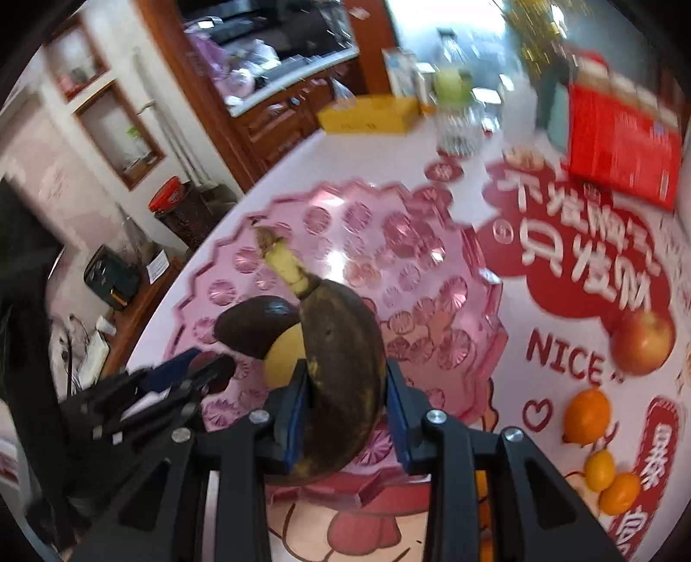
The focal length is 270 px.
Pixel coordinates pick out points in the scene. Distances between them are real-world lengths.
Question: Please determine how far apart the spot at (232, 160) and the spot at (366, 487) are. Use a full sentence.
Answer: The distance from the spot at (232, 160) to the spot at (366, 487) is 125.5 centimetres.

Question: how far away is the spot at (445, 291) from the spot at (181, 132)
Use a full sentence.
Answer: The spot at (181, 132) and the spot at (445, 291) are 141.8 centimetres apart.

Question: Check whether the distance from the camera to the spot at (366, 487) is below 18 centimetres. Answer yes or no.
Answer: Yes

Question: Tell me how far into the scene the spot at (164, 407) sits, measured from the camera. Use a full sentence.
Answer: The distance from the camera to the spot at (164, 407) is 10.0 centimetres.

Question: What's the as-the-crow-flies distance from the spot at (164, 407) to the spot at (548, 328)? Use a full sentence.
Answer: Measured point to point, the spot at (164, 407) and the spot at (548, 328) are 29.0 centimetres apart.

